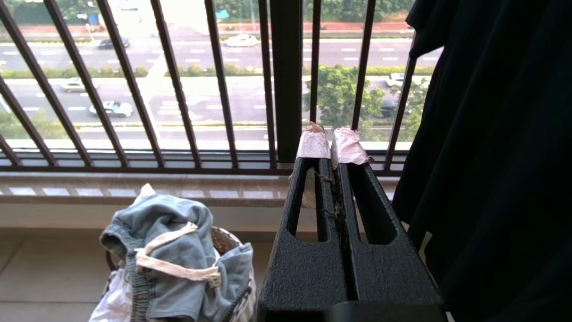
camera to the laundry basket seen at 224,239 longer than camera to pixel 130,128? Answer yes or no.

No.

camera to pixel 128,170 longer than camera to pixel 278,37? Answer yes or no.

Yes.

camera to pixel 321,11 longer than camera to pixel 246,131? Answer yes or no.

No.

camera to pixel 147,133 longer than camera to pixel 511,123? Answer yes or no.

Yes.

